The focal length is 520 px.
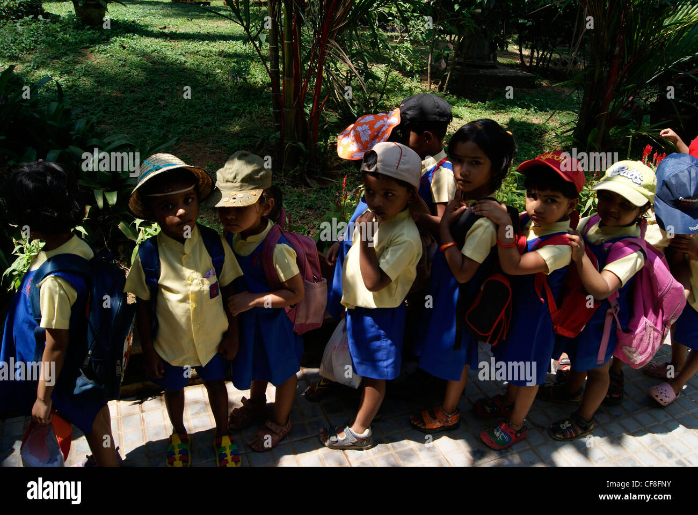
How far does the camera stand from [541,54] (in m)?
11.7

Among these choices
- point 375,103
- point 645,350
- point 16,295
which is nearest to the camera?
point 16,295

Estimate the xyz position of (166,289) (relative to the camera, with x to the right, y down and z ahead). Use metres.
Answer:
(-0.84, 0.15, 2.40)

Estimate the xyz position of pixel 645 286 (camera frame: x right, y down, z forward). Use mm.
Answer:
(1584, 156, 2781)

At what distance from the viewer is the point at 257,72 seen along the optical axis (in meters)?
7.38

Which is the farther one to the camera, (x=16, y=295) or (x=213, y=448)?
(x=213, y=448)

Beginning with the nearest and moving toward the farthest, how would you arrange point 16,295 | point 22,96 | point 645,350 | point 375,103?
point 16,295 < point 645,350 < point 22,96 < point 375,103

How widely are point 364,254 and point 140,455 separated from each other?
5.35 ft

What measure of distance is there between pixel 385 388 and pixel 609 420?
1.38 m

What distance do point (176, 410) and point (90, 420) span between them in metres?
0.46

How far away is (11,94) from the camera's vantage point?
4688 millimetres

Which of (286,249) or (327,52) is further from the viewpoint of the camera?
(327,52)

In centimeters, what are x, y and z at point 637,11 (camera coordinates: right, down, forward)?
(254, -217, 459)

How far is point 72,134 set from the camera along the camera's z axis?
436cm

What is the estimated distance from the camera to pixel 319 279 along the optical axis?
278 centimetres

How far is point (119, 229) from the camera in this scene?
390 centimetres

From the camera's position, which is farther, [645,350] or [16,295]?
[645,350]

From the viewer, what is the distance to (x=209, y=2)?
13.8 meters

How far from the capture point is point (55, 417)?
2.34m

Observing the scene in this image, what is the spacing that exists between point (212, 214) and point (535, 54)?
413 inches

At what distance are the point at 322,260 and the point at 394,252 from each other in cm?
80

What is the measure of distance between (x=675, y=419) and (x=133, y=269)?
3.25 metres

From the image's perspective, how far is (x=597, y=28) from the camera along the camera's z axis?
497 centimetres
